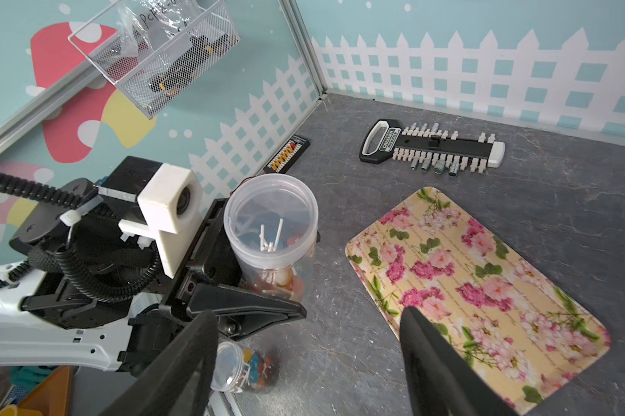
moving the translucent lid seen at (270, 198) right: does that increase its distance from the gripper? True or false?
false
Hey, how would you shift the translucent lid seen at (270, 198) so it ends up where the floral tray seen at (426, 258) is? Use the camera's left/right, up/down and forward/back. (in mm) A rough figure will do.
right: 233mm / down: 109mm / forward: 276mm
